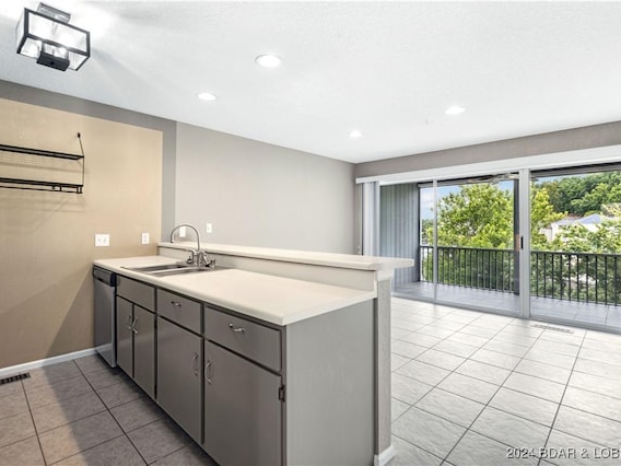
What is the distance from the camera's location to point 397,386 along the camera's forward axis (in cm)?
268

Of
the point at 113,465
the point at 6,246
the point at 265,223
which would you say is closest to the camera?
the point at 113,465

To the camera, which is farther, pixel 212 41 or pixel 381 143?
pixel 381 143

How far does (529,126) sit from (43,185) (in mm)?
5215

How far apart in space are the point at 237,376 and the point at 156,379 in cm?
99

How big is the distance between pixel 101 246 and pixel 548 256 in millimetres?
5808

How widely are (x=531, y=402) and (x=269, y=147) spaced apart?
13.9ft

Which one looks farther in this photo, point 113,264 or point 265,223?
point 265,223

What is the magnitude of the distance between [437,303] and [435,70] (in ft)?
12.6

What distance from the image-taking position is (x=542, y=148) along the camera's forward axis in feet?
14.4

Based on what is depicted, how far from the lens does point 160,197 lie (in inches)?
150

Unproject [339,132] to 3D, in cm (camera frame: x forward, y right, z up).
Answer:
(445, 38, 132)

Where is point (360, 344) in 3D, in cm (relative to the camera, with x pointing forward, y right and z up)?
(169, 25, -56)

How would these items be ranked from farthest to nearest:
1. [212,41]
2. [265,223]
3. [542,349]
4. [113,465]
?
[265,223], [542,349], [212,41], [113,465]

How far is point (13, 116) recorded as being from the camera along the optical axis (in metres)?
2.90

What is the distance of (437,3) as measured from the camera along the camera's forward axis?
1871mm

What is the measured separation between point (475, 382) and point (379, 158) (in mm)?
4189

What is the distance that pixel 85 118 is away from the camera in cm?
328

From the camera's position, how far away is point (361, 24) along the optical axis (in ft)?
6.81

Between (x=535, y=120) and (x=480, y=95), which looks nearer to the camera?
(x=480, y=95)

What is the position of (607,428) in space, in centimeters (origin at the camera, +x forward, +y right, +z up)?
(210, 186, -122)

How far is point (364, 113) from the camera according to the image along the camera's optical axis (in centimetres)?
368

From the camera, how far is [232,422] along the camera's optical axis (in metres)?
1.56
